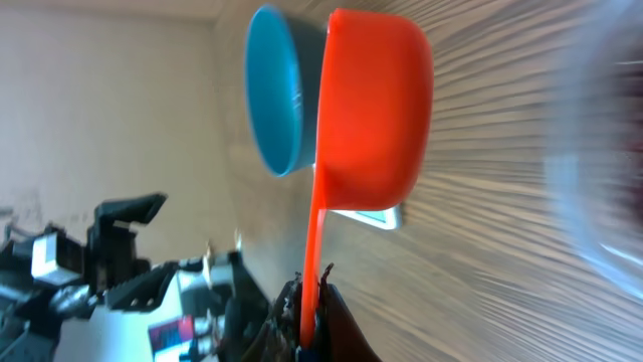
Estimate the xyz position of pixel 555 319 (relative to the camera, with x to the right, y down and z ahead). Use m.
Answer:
(0.153, 0.091, 0.210)

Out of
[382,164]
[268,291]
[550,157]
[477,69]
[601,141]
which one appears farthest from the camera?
[268,291]

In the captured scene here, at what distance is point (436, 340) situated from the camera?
314 millimetres

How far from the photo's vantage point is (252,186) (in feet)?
2.879

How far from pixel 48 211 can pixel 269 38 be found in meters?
0.909

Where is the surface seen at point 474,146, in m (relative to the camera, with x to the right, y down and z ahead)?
(0.118, -0.025, 0.246)

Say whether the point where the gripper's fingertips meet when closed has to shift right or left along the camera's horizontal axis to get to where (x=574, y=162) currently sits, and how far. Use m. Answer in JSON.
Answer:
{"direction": "right", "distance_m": 0.149}

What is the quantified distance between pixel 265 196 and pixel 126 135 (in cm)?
50.8

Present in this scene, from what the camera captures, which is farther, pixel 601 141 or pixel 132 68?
pixel 132 68

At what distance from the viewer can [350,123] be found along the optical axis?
0.092 metres

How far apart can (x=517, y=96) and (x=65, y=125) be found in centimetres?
106.5

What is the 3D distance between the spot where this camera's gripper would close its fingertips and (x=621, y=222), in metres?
0.179

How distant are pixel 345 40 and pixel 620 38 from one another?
162 mm

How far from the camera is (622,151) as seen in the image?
16.7 centimetres

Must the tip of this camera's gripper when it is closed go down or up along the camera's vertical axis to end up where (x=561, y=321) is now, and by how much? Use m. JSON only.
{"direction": "down", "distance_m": 0.056}

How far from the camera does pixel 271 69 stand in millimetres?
398

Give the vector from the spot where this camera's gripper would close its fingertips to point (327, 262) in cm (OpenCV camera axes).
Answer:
(1.3, 9.7, 42.3)

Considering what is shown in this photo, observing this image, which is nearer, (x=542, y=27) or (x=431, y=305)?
(x=542, y=27)

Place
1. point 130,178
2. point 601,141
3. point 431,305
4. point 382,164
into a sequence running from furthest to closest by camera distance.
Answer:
point 130,178 > point 431,305 > point 601,141 > point 382,164

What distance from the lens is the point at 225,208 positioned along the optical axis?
1.136 metres

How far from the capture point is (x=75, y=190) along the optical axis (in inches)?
36.19

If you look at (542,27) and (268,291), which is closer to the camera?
(542,27)

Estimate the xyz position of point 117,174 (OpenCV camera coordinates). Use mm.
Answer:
(-600, -15, 964)

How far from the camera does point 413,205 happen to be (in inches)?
12.48

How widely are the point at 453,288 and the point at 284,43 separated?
1.017 ft

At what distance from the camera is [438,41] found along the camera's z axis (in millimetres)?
261

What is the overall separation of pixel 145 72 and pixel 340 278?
2.804ft
